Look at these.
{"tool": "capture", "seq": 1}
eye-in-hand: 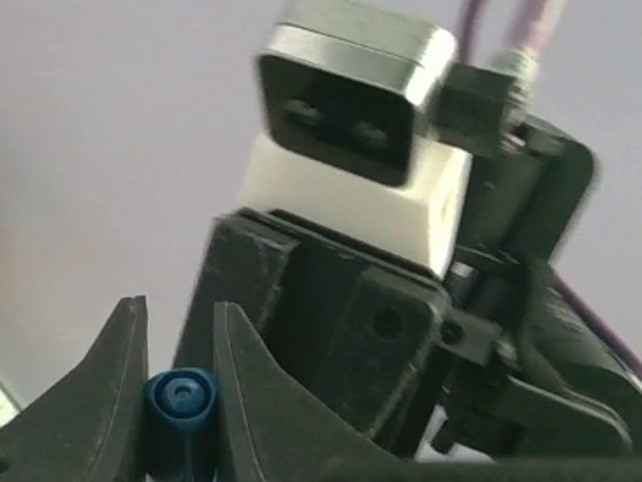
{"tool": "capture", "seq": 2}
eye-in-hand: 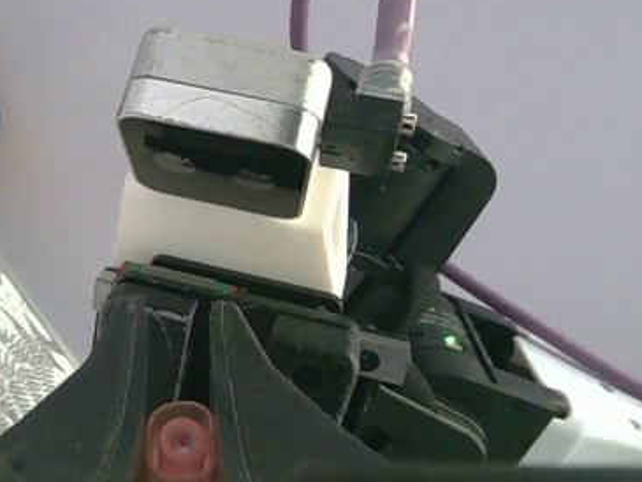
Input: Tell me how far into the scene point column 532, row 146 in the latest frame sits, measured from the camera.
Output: 65.1 centimetres
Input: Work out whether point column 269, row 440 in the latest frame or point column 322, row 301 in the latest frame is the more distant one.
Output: point column 322, row 301 in the latest frame
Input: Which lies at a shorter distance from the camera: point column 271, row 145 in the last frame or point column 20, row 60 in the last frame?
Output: point column 271, row 145 in the last frame
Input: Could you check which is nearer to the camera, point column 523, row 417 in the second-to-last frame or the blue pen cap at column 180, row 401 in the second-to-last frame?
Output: the blue pen cap at column 180, row 401 in the second-to-last frame
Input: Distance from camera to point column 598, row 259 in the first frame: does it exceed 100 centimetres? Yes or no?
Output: no
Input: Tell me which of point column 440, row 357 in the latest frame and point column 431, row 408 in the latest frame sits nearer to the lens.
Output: point column 431, row 408 in the latest frame
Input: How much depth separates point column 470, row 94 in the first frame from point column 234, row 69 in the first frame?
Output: 50.4 centimetres
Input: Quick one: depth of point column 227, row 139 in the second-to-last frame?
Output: 69.5 centimetres
